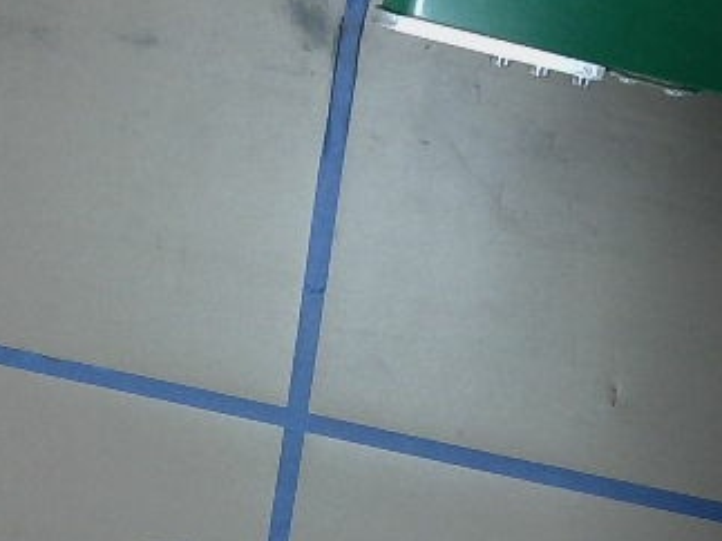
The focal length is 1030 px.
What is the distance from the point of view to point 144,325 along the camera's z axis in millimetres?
486

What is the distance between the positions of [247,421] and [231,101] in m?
0.150

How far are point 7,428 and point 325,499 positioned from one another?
0.158 metres

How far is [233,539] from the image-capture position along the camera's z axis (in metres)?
0.515

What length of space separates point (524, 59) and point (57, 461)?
1.028 feet

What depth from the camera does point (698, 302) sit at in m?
0.433

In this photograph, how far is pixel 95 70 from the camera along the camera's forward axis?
450 mm

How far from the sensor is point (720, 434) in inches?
17.74

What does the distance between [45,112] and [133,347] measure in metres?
0.114

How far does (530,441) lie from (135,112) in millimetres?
228

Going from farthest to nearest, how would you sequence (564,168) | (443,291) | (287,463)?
(287,463) → (443,291) → (564,168)

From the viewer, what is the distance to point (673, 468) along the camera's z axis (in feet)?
1.509

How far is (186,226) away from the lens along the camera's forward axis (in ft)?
1.530

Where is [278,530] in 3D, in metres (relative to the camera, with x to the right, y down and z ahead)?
(-0.039, 0.124, 0.509)

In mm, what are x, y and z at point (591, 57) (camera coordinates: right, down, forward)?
(77, -71, 337)

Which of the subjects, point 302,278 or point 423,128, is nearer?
point 423,128

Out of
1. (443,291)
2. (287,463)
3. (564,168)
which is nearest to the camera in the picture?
(564,168)

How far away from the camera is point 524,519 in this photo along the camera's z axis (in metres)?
0.482

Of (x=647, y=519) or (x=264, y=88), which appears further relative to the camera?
(x=647, y=519)

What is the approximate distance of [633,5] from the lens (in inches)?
12.96

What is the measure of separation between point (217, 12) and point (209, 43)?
0.014 meters

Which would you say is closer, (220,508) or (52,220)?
(52,220)

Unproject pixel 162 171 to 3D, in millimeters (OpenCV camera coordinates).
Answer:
(-87, -44, 460)
